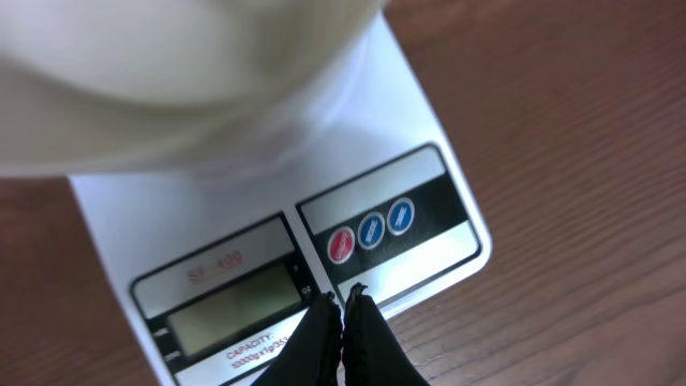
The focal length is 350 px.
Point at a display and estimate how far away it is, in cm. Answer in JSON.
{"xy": [258, 296], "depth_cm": 14.2}
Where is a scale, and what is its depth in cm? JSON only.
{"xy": [225, 253], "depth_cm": 14.1}
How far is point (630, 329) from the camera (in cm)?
17.0
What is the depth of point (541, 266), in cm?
17.1
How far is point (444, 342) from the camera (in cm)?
16.3
